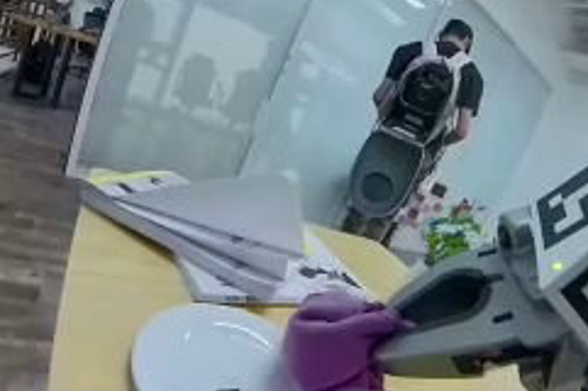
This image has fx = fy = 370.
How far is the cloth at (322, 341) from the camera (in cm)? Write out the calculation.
True size ≈ 6.6 cm
Edge pixels: (288, 325), (373, 366)
Size in pixels = √((373 − 288)² + (366 − 325)²) = 94 px
Depth = focal length × true size / size in pixels = 370 × 6.6 / 94 = 26.0 cm
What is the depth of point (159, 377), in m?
0.23
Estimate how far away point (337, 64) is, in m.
2.49
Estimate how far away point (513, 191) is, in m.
4.01
